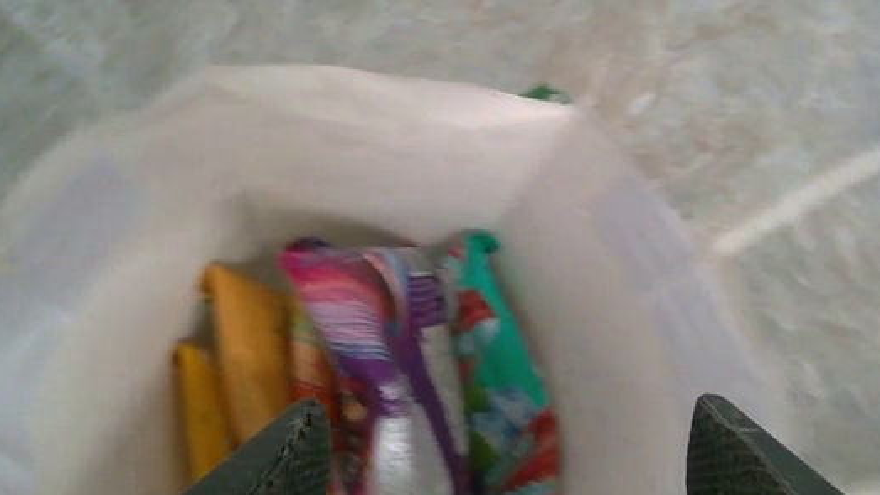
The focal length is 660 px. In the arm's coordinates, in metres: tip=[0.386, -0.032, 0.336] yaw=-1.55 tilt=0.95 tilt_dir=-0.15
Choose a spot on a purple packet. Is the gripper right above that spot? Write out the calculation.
Purple packet: at (386, 436)
Going straight down, the gripper lands at: (403, 486)
Offset right in the picture: about -0.008 m
Offset up in the picture: about 0.016 m
Picture right, in the arm's axes = (cos(yaw), sin(yaw)) = (cos(-1.55), sin(-1.55)) = (0.021, -1.000)
Picture up, in the arm's axes = (-sin(yaw), cos(yaw)) = (1.000, 0.021)
Move = offset right * picture right + offset up * picture up = -0.008 * (0.021, -1.000) + 0.016 * (1.000, 0.021) = (0.016, 0.008) m
Goal = tip + move = (0.386, -0.032) + (0.016, 0.008) = (0.402, -0.024) m
Length of the move = sqrt(0.016^2 + 0.008^2) = 0.018 m
Lined up (within 0.02 m)? 0.018 < 0.02, so yes
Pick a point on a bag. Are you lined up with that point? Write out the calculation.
Bag: at (630, 303)
Going straight down, the gripper lands at: (403, 486)
Offset right in the picture: about 0.075 m
Offset up in the picture: about 0.061 m
Picture right, in the arm's axes = (cos(yaw), sin(yaw)) = (cos(-1.55), sin(-1.55)) = (0.021, -1.000)
Picture up, in the arm's axes = (-sin(yaw), cos(yaw)) = (1.000, 0.021)
Move = offset right * picture right + offset up * picture up = 0.075 * (0.021, -1.000) + 0.061 * (1.000, 0.021) = (0.063, -0.074) m
Goal = tip + move = (0.386, -0.032) + (0.063, -0.074) = (0.449, -0.106) m
Length of the move = sqrt(0.063^2 + (-0.074)^2) = 0.097 m
Lined up (within 0.02 m)? 0.097 >= 0.02, so no
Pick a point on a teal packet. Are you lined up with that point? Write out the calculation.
Teal packet: at (502, 388)
Going straight down, the gripper lands at: (403, 486)
Offset right in the picture: about 0.050 m
Offset up in the picture: about 0.048 m
Picture right, in the arm's axes = (cos(yaw), sin(yaw)) = (cos(-1.55), sin(-1.55)) = (0.021, -1.000)
Picture up, in the arm's axes = (-sin(yaw), cos(yaw)) = (1.000, 0.021)
Move = offset right * picture right + offset up * picture up = 0.050 * (0.021, -1.000) + 0.048 * (1.000, 0.021) = (0.049, -0.049) m
Goal = tip + move = (0.386, -0.032) + (0.049, -0.049) = (0.435, -0.081) m
Length of the move = sqrt(0.049^2 + (-0.049)^2) = 0.069 m
Lined up (within 0.02 m)? 0.069 >= 0.02, so no
